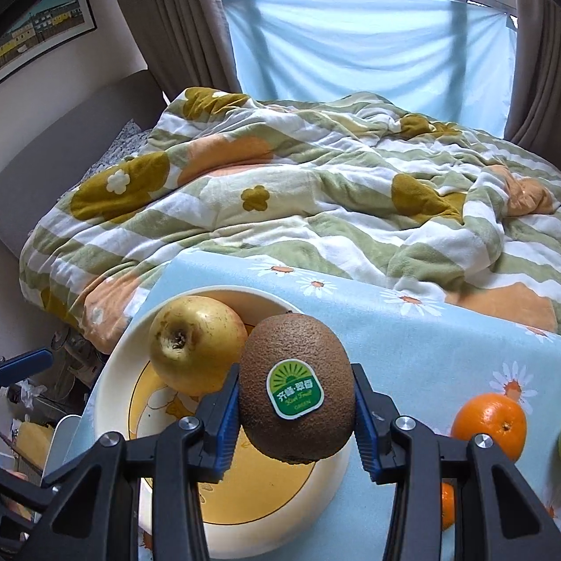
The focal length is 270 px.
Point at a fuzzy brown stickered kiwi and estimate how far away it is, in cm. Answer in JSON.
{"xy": [297, 393], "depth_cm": 9.1}
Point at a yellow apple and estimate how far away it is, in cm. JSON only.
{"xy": [196, 344], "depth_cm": 15.4}
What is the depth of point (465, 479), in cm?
5.8
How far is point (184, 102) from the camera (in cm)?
71.0
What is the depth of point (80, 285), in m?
0.56
